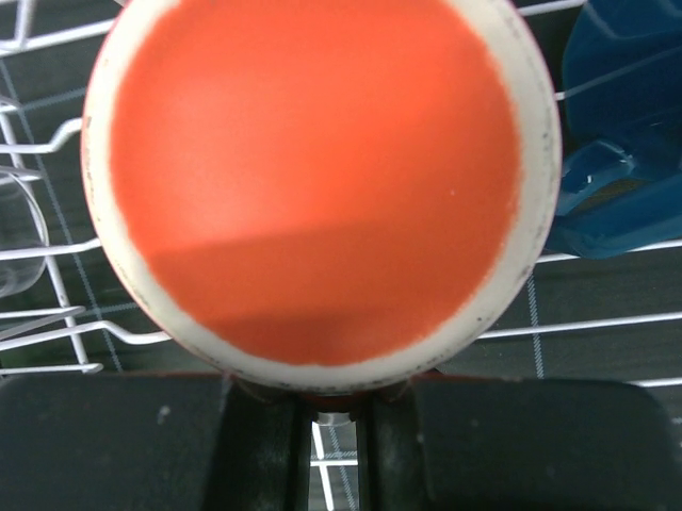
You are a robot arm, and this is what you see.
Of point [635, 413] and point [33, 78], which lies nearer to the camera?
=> Point [635, 413]
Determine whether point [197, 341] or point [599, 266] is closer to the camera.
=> Point [197, 341]
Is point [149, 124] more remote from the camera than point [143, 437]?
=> Yep
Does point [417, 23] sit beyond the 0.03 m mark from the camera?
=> Yep
